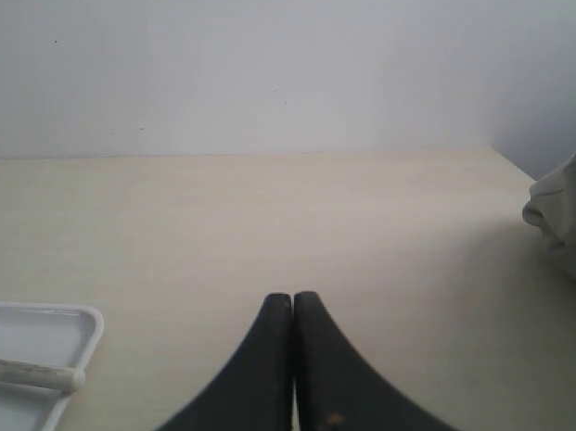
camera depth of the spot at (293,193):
0.60 metres.
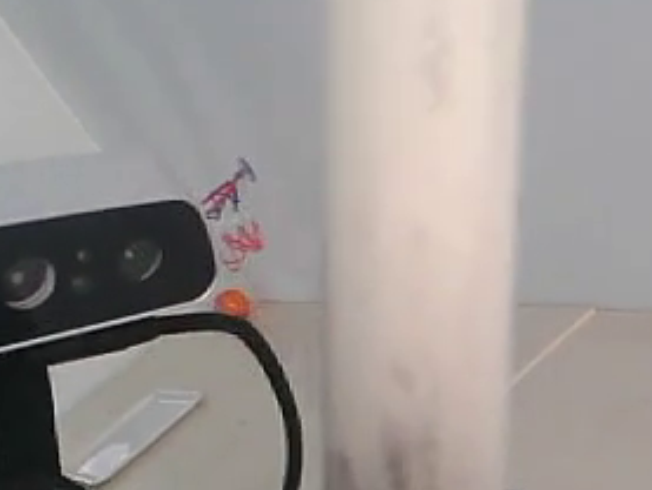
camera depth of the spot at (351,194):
0.08 metres.
